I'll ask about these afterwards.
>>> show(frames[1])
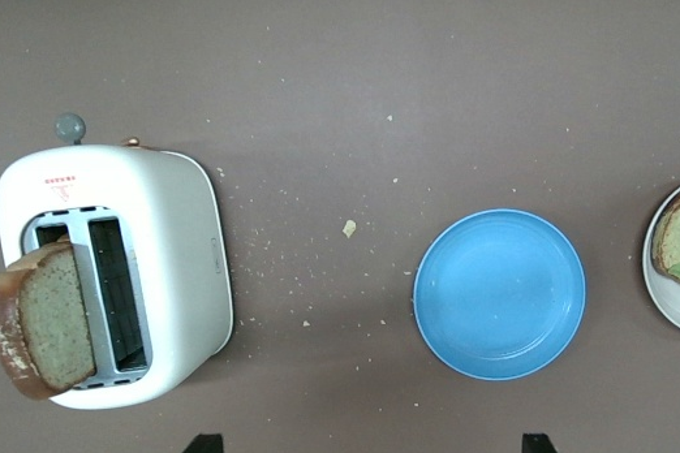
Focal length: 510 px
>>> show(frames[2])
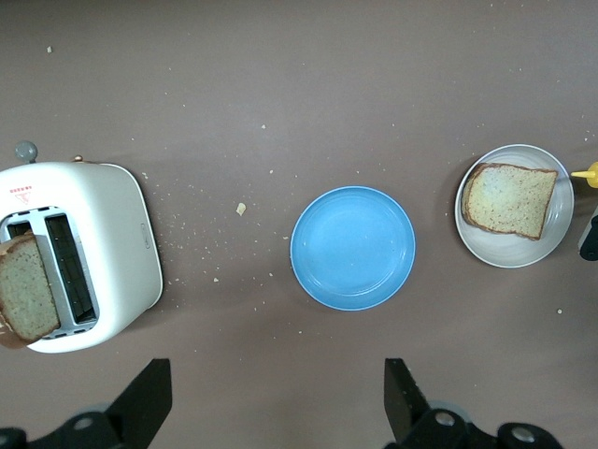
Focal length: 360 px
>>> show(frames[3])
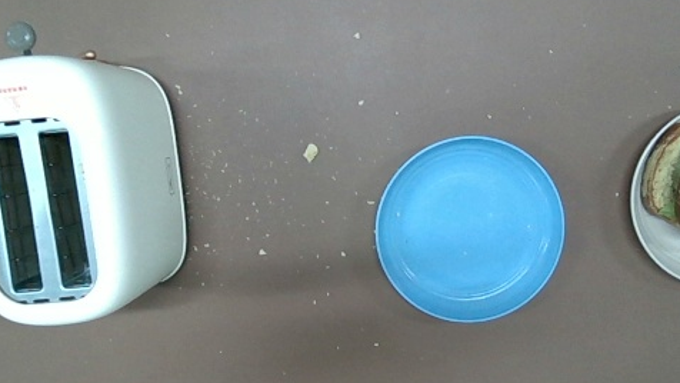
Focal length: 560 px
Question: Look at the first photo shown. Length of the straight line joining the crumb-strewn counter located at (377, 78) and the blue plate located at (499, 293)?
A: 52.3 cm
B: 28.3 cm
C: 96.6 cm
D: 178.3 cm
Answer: B

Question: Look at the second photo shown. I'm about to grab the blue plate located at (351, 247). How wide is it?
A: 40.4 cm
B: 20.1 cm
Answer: B

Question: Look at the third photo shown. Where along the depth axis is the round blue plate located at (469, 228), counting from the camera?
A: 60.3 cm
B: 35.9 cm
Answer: A

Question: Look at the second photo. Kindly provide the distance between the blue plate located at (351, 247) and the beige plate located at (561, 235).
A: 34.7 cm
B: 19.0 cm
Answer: A

